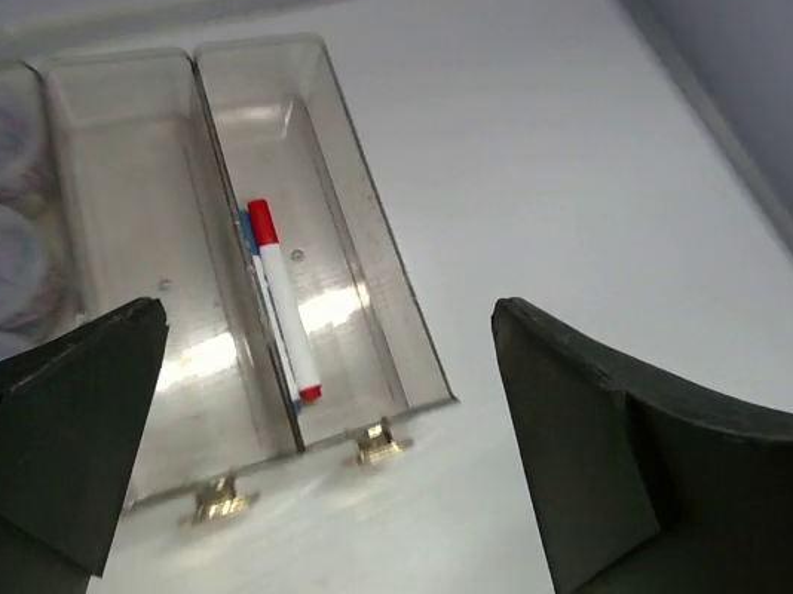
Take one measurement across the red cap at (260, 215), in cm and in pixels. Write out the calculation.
Physical size ≈ 2.9 cm
Endpoints: (256, 199), (268, 244)
Apparent size = √((268 − 256)² + (244 − 199)²) = 47 px
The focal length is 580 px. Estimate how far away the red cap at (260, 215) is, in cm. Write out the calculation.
Distance from the camera = focal length × physical size ÷ apparent size = 580 × 2.9 ÷ 47 = 35.8 cm
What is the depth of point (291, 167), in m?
0.389
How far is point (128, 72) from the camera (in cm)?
34.6
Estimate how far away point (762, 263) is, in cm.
45.8
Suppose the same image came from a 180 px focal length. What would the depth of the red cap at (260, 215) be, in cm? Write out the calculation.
Distance from the camera = focal length × physical size ÷ apparent size = 180 × 2.9 ÷ 47 = 11.1 cm
